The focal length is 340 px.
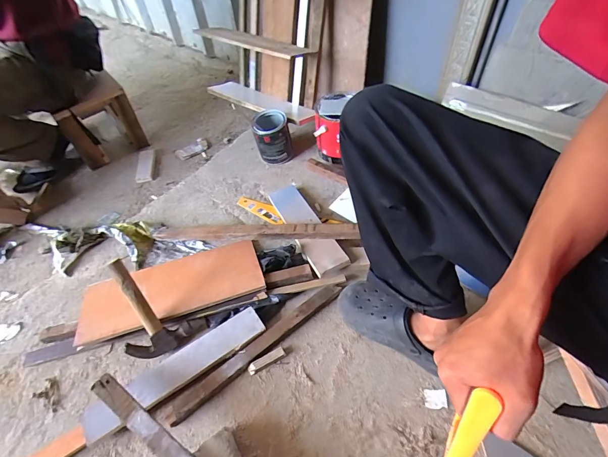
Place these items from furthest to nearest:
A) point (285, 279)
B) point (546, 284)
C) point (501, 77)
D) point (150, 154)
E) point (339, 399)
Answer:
point (150, 154) → point (501, 77) → point (285, 279) → point (339, 399) → point (546, 284)

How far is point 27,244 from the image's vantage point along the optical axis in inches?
38.33

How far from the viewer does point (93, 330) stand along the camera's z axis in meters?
0.696

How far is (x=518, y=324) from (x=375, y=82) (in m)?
0.993

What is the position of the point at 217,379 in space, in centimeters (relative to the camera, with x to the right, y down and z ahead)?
(-16.7, 29.1, 65.7)

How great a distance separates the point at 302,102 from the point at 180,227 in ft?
1.897

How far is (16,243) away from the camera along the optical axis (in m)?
0.967

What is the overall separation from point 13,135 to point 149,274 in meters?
0.608

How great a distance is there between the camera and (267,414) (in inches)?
24.97

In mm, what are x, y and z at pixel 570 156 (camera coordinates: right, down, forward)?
(269, -72, 345)

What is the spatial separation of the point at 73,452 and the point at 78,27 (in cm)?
105.6

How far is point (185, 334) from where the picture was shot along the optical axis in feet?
2.348

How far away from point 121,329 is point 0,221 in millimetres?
604

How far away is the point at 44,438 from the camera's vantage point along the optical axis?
0.637m

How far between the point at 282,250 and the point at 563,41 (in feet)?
1.963

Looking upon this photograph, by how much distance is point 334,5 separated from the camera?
1003 millimetres

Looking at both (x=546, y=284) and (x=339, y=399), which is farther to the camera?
(x=339, y=399)

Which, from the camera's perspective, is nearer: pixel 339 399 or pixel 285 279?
pixel 339 399

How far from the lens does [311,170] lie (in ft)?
3.354

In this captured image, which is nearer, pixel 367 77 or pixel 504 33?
pixel 504 33

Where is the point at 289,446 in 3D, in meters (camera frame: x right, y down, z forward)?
(-0.025, 0.382, 0.599)

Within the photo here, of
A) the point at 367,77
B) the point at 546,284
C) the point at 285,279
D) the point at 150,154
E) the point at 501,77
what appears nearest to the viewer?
the point at 546,284

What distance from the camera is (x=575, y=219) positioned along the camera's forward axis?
1.029 ft
